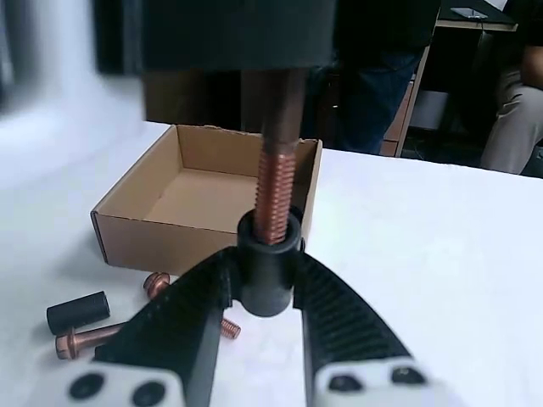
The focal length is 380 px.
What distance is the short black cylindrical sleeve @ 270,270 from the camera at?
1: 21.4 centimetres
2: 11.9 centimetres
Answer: 2
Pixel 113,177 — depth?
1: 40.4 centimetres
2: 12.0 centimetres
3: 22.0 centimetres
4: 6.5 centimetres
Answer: 1
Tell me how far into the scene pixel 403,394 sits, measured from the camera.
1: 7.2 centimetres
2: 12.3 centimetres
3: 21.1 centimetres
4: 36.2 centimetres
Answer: 1
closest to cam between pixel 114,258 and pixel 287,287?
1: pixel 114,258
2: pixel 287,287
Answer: 2
